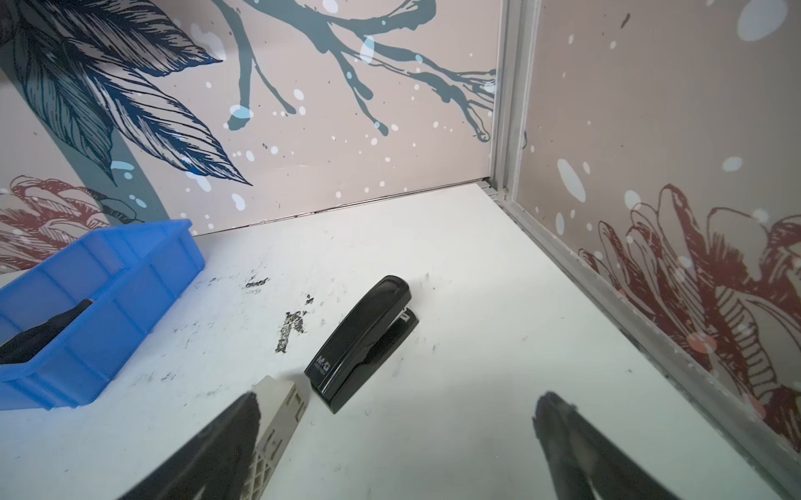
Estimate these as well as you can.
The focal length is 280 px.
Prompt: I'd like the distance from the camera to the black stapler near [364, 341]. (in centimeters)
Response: Looks like 20.9 cm.

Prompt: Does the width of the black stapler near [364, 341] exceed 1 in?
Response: yes

